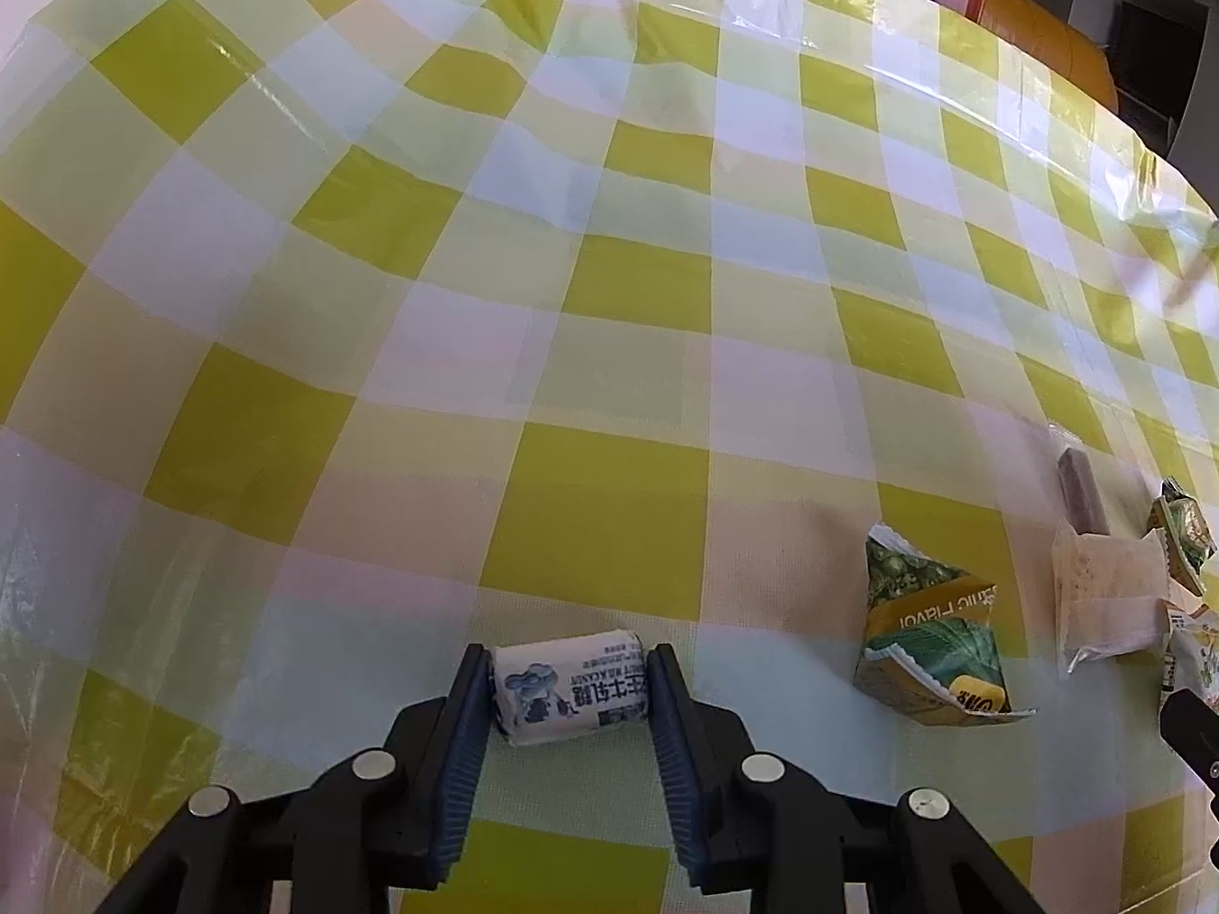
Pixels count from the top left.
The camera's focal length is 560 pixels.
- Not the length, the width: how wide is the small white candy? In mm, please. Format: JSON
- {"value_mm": 21}
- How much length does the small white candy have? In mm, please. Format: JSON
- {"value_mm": 31}
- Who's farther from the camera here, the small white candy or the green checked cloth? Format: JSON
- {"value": "green checked cloth"}
